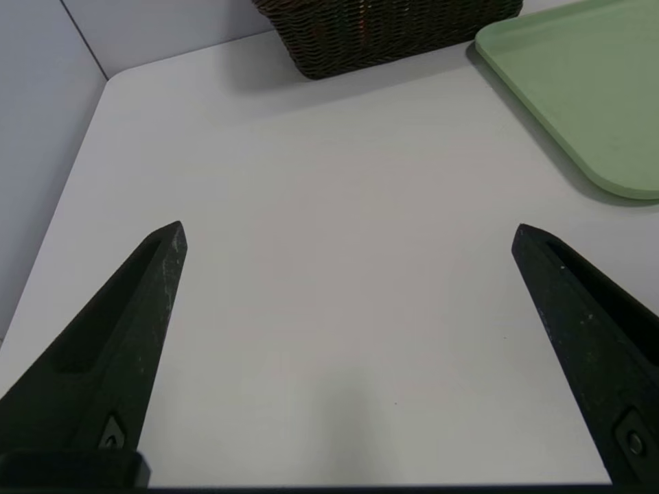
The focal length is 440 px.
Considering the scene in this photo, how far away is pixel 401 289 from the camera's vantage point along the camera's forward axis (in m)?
0.282

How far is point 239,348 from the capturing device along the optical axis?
0.898 ft

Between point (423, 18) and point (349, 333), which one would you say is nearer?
point (349, 333)

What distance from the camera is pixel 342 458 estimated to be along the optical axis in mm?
221

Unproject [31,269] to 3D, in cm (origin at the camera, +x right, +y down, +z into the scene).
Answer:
(-26.3, 2.0, 37.8)

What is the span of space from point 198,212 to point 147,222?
46 millimetres

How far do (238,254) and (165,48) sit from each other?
1.304ft

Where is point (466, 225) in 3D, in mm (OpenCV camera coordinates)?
(93, -15, 306)

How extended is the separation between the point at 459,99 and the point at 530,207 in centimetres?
14.7

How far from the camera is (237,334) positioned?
281mm

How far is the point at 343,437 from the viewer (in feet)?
0.748

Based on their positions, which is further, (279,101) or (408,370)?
(279,101)

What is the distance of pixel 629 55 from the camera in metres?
0.396

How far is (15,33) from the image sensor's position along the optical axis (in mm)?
419

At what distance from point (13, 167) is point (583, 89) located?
0.499 metres

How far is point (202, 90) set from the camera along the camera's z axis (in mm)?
510

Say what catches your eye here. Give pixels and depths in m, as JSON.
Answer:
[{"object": "pale green tray", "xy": [632, 103], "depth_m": 0.354}]

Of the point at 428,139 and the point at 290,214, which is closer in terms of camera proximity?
the point at 290,214
